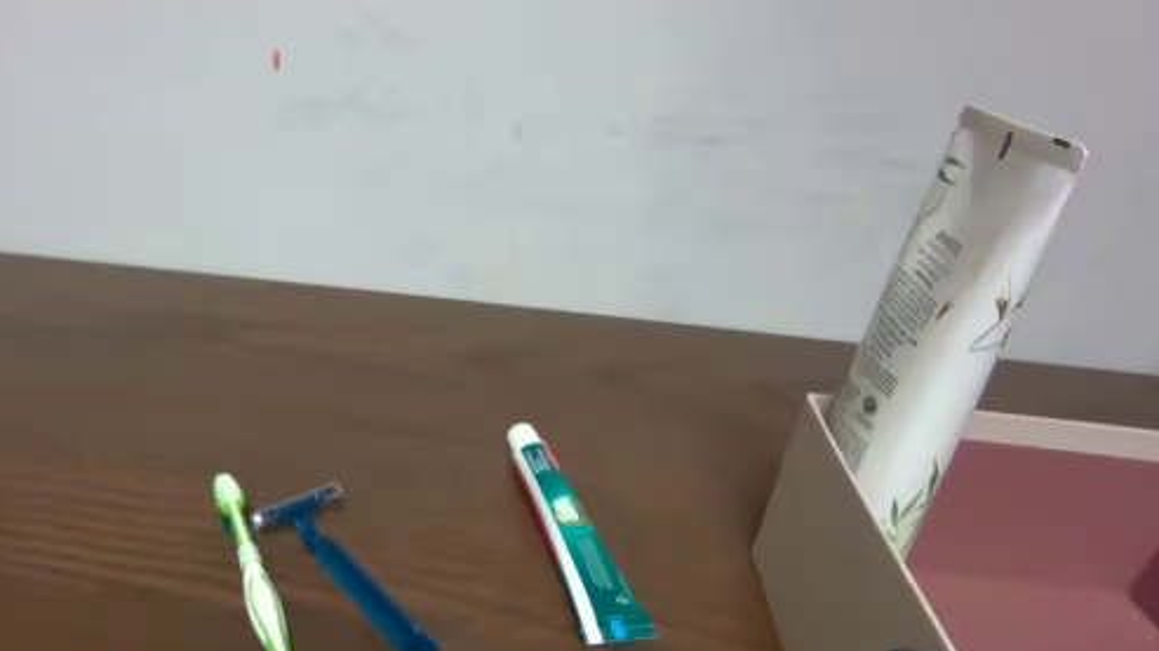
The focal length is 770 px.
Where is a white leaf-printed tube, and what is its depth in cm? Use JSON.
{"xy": [1009, 168], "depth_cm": 24.1}
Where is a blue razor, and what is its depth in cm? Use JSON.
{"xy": [292, 513], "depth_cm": 36.8}
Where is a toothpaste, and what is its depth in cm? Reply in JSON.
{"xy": [612, 619], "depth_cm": 32.1}
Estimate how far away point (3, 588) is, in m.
0.320
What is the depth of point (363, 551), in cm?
35.8
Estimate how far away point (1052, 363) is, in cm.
60.8
